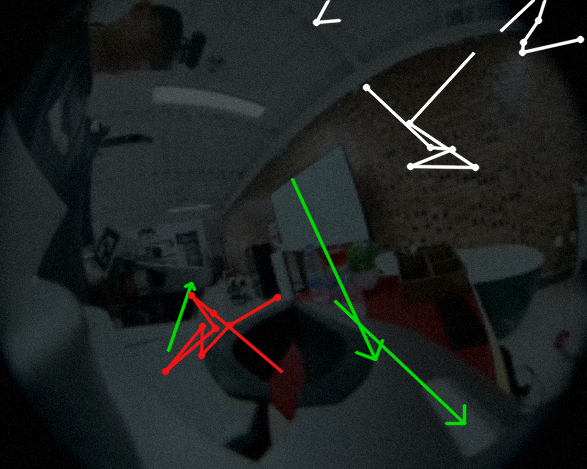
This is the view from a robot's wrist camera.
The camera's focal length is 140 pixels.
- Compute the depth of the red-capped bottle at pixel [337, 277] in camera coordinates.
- 18.4 cm
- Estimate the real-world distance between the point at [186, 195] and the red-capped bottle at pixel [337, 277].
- 454.2 cm
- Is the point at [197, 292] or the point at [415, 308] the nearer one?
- the point at [197, 292]
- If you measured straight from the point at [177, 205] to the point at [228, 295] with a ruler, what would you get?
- 314.8 cm
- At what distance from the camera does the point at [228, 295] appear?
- 293.6 cm
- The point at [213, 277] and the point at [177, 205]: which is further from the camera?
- the point at [177, 205]
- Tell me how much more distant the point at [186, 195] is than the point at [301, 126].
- 153.3 cm
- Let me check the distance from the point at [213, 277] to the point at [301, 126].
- 229.7 cm
